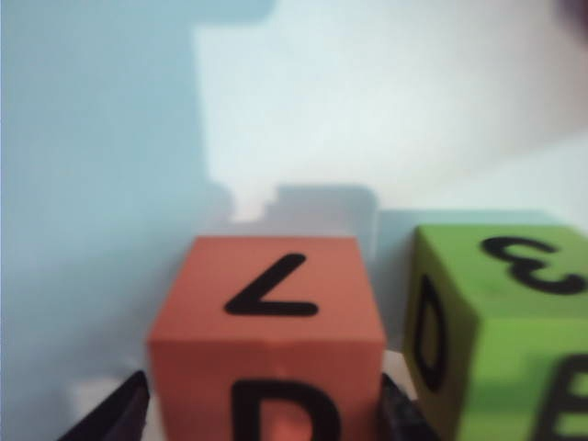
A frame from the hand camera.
Where along the depth axis is the orange block located at x=266, y=334, counting from the camera?
Estimated at 8.4 cm.
Where along the depth axis is the spot at pixel x=390, y=404, counting from the camera?
Estimated at 8.6 cm.
Where along the depth axis is the spot at pixel x=529, y=383, counting from the camera?
Estimated at 9.4 cm.
Where along the depth axis is the spot at pixel x=199, y=107, counting from the camera?
Estimated at 11.4 cm.
Where along the depth axis is the spot at pixel x=487, y=263, counting from the camera?
Estimated at 10.8 cm.
Where along the depth axis is the spot at pixel x=561, y=368, counting from the camera?
Estimated at 9.2 cm.
Report the depth value at the spot at pixel x=261, y=158.
Roughly 12.1 cm.
